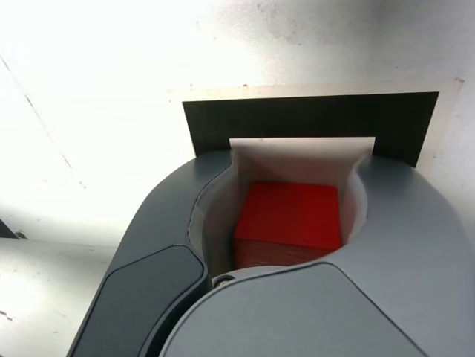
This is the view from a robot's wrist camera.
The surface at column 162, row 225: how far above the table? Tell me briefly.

The surface at column 162, row 225 is 0.060 m above the table.

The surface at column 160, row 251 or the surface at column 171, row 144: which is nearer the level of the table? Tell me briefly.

The one that's lower is the surface at column 171, row 144.

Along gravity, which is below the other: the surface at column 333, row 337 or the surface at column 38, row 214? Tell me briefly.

The one that's lower is the surface at column 38, row 214.

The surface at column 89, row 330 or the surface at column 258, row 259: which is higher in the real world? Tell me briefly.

The one that's higher is the surface at column 89, row 330.

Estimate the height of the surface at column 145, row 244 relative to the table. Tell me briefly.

The surface at column 145, row 244 is 0.067 m above the table.

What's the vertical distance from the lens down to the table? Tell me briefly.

The lens's height over the table is 0.110 m.

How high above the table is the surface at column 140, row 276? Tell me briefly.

The surface at column 140, row 276 is 0.077 m above the table.

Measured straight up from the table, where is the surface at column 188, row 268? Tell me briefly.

Measured up from the table, the surface at column 188, row 268 is at 0.073 m.

